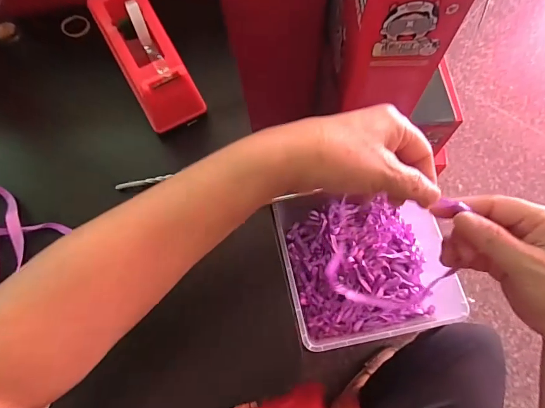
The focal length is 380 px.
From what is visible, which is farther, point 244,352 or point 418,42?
point 244,352

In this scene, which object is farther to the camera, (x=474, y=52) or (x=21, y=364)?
(x=474, y=52)

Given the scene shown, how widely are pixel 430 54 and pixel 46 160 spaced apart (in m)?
0.59

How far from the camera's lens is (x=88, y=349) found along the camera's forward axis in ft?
0.73

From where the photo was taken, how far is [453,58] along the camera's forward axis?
4.953ft

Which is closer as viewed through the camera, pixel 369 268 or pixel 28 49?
pixel 28 49

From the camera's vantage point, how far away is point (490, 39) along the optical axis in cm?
155.5

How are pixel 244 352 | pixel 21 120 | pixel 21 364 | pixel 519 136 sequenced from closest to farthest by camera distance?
pixel 21 364 → pixel 244 352 → pixel 21 120 → pixel 519 136

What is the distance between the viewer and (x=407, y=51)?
436mm

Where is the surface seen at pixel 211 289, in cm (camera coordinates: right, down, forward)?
(-8.3, 11.6, 51.3)

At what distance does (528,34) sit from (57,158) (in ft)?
5.89

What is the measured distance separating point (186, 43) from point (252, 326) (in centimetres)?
37.6

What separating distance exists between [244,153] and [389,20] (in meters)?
0.28

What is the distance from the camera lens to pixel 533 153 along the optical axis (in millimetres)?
1297

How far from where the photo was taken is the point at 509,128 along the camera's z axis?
1336 millimetres

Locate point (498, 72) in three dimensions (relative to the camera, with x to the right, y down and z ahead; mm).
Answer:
(879, -512, 1471)

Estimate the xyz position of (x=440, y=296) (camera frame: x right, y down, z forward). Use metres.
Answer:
(0.333, 0.184, 0.748)

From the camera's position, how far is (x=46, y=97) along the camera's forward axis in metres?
0.58

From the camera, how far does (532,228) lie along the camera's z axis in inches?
10.38

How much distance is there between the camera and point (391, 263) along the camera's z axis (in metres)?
0.76

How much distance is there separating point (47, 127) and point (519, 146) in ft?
4.61

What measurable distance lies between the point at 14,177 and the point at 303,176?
55.3 cm

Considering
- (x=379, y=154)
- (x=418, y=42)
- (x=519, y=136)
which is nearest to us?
(x=379, y=154)
